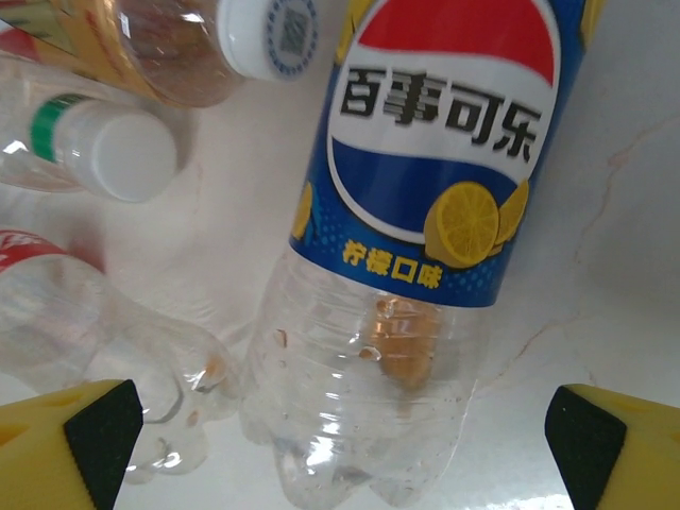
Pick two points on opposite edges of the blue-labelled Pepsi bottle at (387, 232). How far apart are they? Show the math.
True size: about 5.0 cm
Edge pixels: (300, 203), (503, 271)
Size in the image = sqrt((503 - 300)^2 + (271 - 203)^2) = 214 px
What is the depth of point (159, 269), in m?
0.214
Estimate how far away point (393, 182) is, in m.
0.085
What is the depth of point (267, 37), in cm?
11.9
